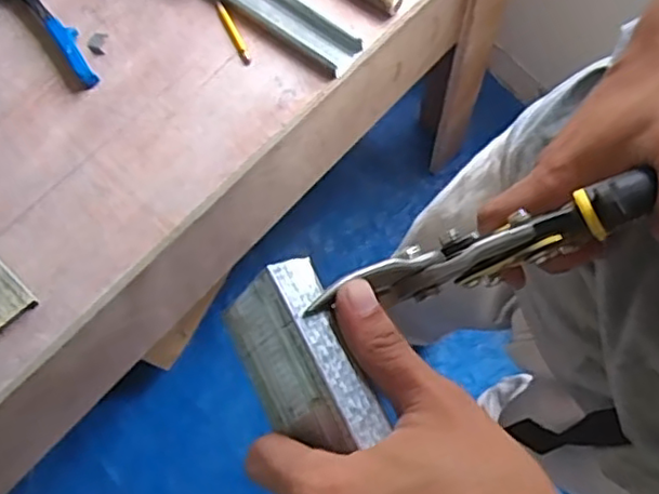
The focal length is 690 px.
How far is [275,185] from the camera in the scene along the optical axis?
919mm

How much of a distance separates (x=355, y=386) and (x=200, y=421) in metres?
1.19

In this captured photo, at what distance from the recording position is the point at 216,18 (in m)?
0.84

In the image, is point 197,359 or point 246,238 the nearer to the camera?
point 246,238

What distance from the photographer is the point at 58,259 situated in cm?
75.2

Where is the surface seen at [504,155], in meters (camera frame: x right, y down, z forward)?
(0.144, -0.075, 0.557)

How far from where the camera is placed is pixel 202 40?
33.06 inches

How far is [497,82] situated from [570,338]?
126.1cm

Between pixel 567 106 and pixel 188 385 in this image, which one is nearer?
pixel 567 106

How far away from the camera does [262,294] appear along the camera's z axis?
26.0cm

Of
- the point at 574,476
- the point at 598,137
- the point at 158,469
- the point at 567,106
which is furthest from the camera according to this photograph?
the point at 158,469

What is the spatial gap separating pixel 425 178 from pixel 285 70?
0.76 metres

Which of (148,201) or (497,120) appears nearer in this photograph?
(148,201)

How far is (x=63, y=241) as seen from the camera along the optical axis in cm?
76.2

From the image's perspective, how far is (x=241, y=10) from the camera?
2.742ft

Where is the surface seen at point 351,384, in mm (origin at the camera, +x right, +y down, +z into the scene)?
(8, 49, 247)

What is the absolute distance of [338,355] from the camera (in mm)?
250

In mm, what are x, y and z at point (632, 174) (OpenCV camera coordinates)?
(137, -33, 305)

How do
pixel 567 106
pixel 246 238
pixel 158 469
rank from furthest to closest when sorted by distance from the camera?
pixel 158 469
pixel 246 238
pixel 567 106

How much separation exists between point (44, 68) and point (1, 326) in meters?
0.32

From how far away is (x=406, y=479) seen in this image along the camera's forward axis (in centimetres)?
21.5

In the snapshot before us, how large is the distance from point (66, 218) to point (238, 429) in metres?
0.72

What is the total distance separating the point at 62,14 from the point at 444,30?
515 millimetres
